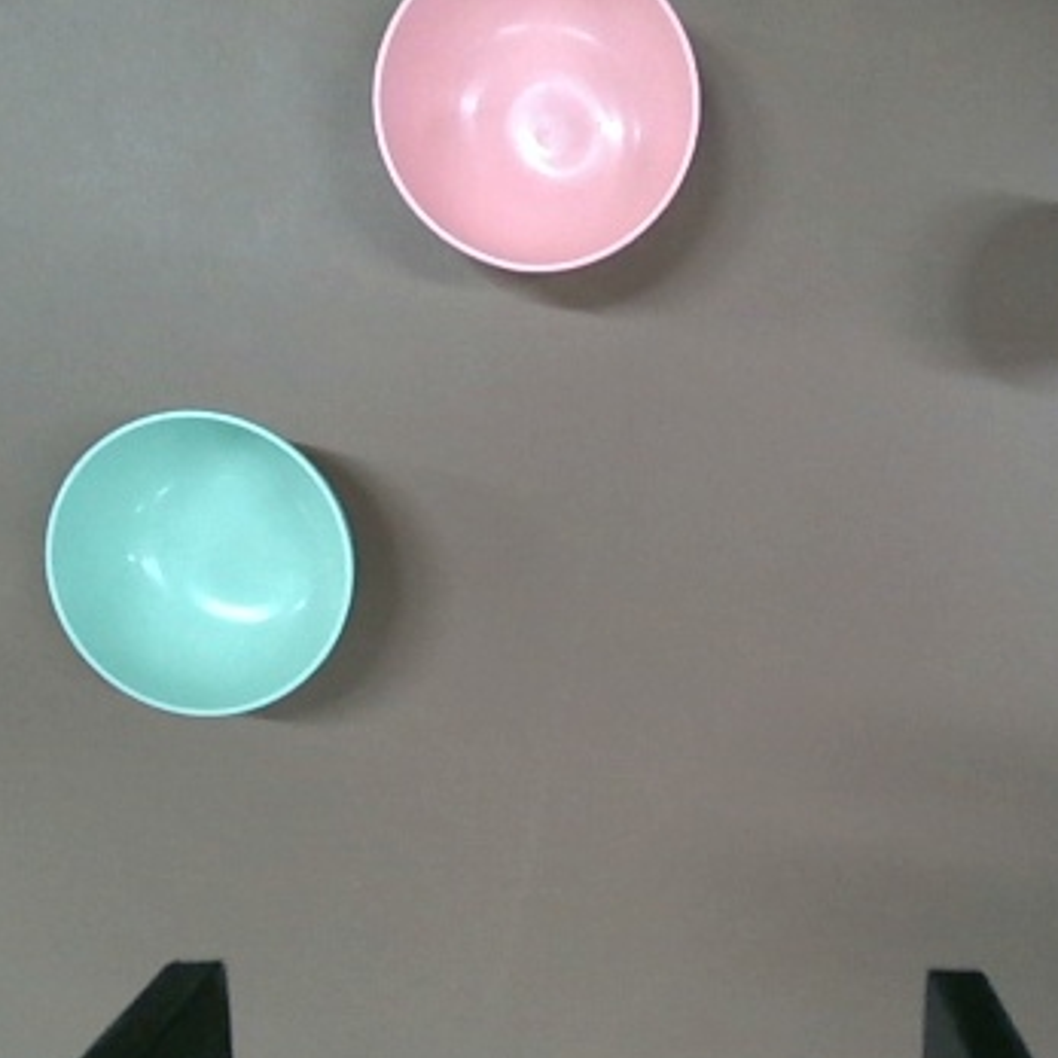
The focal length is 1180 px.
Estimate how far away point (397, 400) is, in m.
0.552
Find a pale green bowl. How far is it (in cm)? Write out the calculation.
Position in the image: (196, 565)
Opposite edges: (47, 564), (355, 564)
Apparent size = 355 - 47 = 308 px
Physical size: about 13.2 cm
Depth = focal length * physical size / apparent size = 1180 * 13.2 / 308 = 50.6 cm
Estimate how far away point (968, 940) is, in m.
0.585
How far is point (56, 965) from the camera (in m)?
0.591
